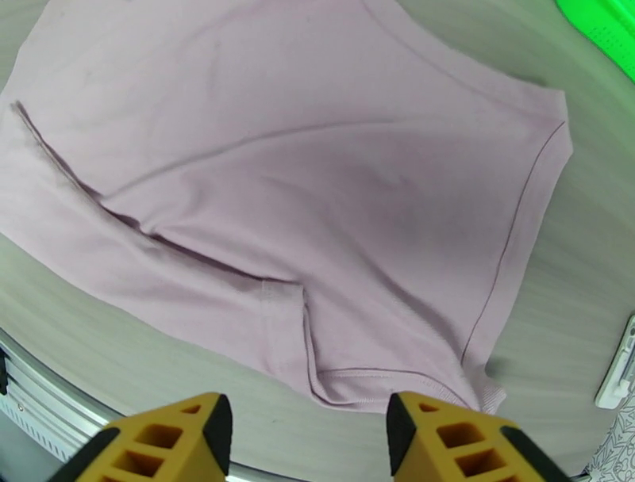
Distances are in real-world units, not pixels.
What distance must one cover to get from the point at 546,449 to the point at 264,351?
12.65 inches

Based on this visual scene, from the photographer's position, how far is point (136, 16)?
0.641 feet

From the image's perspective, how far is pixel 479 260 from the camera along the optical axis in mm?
213

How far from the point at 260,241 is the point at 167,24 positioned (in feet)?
0.619

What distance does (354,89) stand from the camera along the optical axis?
20.3 centimetres

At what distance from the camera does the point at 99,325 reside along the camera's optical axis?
0.218 metres

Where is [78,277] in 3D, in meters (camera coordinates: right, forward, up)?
(-0.189, 0.214, -0.027)

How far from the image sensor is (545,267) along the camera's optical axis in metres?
0.214

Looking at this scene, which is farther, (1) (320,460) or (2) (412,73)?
(1) (320,460)

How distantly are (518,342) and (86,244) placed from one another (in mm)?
347

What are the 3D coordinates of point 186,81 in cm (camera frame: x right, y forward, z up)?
(-9.0, 20.1, 11.5)

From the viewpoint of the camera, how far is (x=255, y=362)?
218mm

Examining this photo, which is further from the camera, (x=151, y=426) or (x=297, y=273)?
(x=297, y=273)

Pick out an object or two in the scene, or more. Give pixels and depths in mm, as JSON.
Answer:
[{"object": "pink shirt", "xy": [317, 181], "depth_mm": 208}]

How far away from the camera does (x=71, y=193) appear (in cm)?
20.9

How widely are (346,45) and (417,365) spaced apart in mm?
230

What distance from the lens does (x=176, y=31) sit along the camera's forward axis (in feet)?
0.647

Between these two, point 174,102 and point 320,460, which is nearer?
point 174,102
